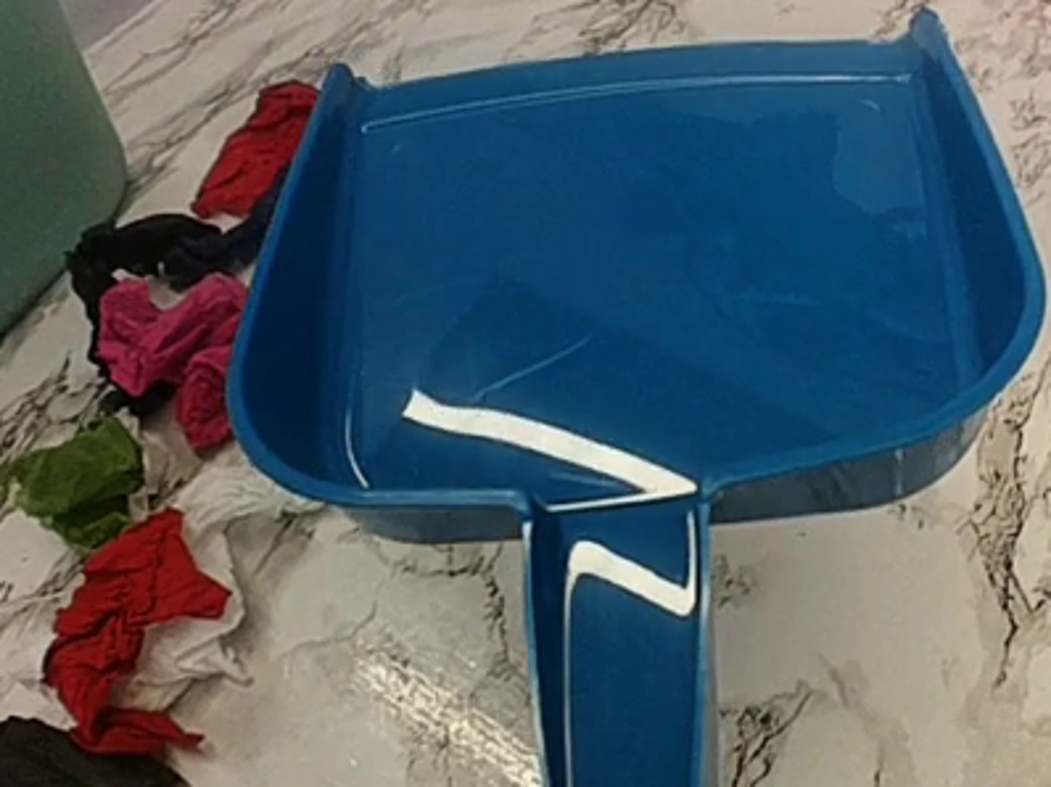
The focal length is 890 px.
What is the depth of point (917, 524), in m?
0.246
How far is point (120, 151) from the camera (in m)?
0.375
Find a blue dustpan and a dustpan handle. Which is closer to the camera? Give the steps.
Blue dustpan: pixel (592, 305), depth ≈ 14.3 cm
Dustpan handle: pixel (621, 579), depth ≈ 9.8 cm
Comparison: 9.8 < 14.3
Closer: dustpan handle
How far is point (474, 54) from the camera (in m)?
0.419
